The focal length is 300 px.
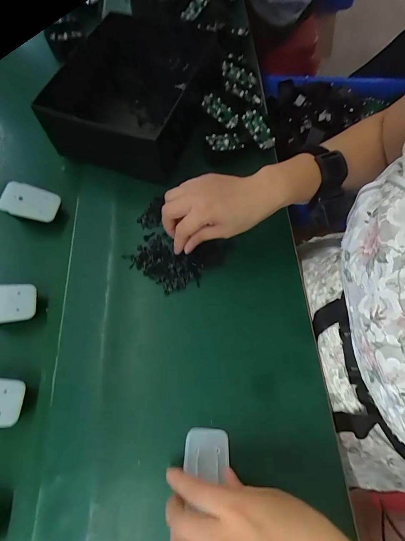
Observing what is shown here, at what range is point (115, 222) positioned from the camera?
401 millimetres

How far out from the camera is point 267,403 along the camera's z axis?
1.125ft

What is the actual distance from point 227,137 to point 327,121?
1.315 feet

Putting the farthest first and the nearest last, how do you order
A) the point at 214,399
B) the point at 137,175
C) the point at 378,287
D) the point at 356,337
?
the point at 137,175 → the point at 214,399 → the point at 356,337 → the point at 378,287

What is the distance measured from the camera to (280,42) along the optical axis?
83.0 centimetres

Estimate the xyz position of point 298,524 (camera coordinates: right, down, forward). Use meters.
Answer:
(0.070, 0.184, 0.215)

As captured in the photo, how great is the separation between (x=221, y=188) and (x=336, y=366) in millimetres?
228

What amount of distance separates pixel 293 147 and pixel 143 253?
533 mm

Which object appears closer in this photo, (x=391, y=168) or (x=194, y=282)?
(x=391, y=168)

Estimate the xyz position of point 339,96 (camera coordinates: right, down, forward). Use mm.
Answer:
(331, -420, 716)

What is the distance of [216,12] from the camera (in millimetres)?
505

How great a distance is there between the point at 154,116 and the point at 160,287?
0.946 feet

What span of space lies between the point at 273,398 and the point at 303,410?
0.034m

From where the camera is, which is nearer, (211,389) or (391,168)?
(391,168)

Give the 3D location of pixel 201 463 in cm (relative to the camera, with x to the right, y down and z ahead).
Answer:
(-0.1, 18.9, 29.0)

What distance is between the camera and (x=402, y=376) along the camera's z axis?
0.187 m

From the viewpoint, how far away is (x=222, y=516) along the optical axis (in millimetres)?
225

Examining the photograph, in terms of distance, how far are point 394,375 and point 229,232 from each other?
205 millimetres

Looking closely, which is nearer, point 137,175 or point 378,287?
point 378,287

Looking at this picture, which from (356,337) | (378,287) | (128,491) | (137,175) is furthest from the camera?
(137,175)

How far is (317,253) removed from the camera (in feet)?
1.322

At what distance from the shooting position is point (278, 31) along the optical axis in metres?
0.770

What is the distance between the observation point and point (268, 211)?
329 millimetres
